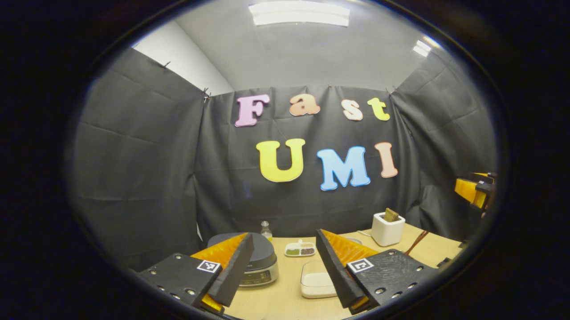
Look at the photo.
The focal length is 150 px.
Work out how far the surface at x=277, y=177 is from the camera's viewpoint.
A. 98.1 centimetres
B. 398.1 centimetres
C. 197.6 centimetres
A
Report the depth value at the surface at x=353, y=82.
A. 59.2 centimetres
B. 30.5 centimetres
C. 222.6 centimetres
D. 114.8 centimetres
C
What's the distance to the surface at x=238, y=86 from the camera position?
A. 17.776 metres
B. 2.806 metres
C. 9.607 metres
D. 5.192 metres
B
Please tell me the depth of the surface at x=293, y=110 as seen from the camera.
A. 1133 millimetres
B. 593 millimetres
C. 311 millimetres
A
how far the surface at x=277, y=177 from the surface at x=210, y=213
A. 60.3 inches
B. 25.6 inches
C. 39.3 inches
B
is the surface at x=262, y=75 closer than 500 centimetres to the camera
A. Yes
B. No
A
